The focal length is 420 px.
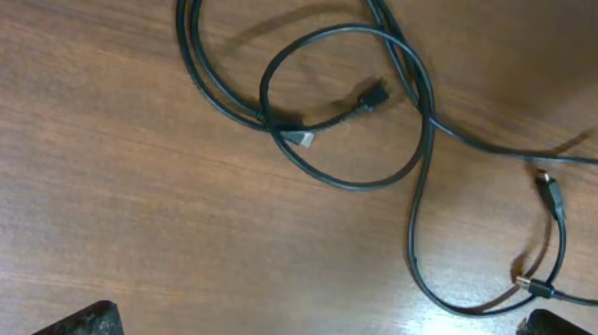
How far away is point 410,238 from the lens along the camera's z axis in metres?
0.35

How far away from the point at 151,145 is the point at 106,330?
22.9cm

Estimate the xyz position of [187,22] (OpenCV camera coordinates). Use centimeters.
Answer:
(-7.7, -10.0, 29.8)

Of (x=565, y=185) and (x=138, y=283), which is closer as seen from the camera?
(x=138, y=283)

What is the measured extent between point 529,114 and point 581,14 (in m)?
0.10

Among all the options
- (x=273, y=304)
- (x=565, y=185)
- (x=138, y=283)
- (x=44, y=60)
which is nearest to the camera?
(x=44, y=60)

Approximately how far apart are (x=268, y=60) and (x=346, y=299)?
0.20m

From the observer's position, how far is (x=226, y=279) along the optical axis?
32.6cm

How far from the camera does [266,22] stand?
30.8 centimetres

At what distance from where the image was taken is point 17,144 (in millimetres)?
289

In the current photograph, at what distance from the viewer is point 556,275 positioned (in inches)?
14.98

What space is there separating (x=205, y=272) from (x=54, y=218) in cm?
10.9

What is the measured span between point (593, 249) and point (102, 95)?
454 millimetres

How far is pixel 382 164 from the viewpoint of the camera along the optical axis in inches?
13.28

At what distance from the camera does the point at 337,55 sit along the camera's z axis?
1.051 ft

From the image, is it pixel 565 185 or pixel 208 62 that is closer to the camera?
pixel 208 62

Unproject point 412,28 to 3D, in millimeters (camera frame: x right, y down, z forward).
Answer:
(90, -110, 328)

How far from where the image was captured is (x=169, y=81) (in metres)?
0.30

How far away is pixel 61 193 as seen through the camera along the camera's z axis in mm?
298

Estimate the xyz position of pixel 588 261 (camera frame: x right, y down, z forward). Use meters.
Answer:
(0.288, 0.093, 0.388)

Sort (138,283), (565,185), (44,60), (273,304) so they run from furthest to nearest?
(565,185)
(273,304)
(138,283)
(44,60)

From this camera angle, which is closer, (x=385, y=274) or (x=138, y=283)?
(x=138, y=283)

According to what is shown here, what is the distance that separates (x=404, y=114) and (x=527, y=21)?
0.455 ft
